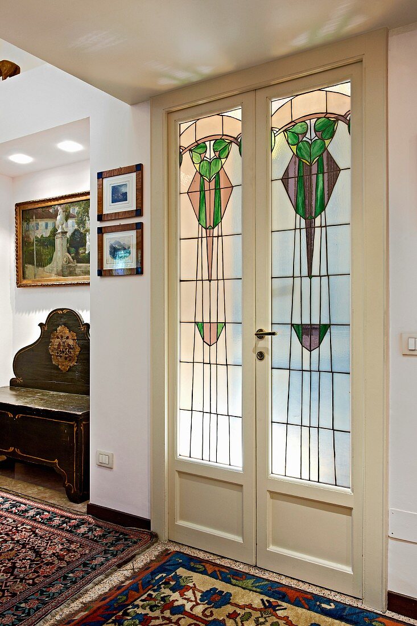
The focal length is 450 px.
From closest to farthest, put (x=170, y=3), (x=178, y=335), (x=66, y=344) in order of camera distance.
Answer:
1. (x=170, y=3)
2. (x=178, y=335)
3. (x=66, y=344)

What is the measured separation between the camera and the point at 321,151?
2127 millimetres

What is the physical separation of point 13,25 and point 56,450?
241cm

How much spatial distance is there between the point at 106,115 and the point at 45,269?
163 centimetres

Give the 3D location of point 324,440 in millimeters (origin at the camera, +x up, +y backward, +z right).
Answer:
(-604, -2115, 549)

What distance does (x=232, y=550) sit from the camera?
2312 mm

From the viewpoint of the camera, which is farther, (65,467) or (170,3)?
(65,467)

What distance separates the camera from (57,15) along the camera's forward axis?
1838 millimetres

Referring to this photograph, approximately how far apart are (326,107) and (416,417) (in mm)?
1466

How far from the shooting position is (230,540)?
91.3 inches

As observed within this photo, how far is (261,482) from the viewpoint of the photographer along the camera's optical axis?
225 cm

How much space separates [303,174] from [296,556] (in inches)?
72.3

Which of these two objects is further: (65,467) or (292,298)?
(65,467)

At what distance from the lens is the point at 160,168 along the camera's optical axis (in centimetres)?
253

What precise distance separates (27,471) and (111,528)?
1.31 metres

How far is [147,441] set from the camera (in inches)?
103

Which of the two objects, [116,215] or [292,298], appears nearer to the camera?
[292,298]

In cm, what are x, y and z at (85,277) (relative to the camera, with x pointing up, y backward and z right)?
(29, -363, -100)

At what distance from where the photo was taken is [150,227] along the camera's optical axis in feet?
8.46

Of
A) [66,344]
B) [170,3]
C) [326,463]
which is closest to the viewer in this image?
[170,3]

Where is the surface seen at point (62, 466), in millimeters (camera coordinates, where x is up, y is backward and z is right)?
(-1019, -2973, -968)

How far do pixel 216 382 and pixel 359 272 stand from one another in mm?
937

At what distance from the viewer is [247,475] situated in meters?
2.28
